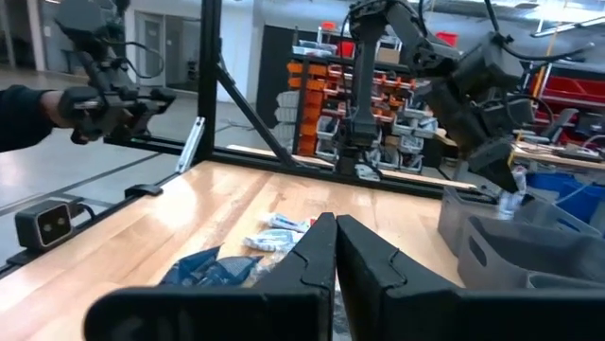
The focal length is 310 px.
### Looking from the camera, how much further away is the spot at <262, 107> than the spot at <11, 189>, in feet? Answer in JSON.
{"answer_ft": 5.0}

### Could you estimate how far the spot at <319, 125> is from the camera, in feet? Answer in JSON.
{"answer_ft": 8.3}

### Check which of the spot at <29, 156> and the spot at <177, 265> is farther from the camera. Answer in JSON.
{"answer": "spot at <29, 156>"}

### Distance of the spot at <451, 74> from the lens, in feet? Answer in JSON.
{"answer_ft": 1.5}

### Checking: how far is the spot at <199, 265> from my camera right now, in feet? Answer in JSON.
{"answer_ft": 1.1}

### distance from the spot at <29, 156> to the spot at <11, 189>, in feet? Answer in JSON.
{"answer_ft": 2.6}

